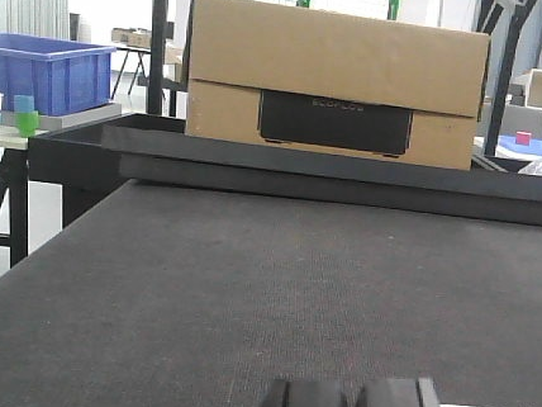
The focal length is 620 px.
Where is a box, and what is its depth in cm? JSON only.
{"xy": [313, 80], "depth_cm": 96.9}
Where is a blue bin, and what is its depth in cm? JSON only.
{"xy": [66, 74], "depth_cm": 156.7}
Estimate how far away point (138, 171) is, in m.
0.969
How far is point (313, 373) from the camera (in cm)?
47.7
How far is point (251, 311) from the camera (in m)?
0.570
